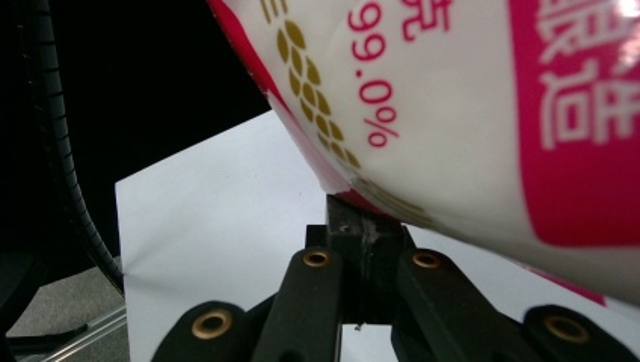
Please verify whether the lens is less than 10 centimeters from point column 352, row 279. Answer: yes
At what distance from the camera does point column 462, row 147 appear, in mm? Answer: 61 millimeters
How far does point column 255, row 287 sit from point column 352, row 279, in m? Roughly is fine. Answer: 0.16 meters
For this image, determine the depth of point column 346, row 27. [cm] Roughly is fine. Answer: 7 centimeters
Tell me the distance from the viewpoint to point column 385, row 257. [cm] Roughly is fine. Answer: 8 centimeters
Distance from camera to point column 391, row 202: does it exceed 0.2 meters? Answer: no
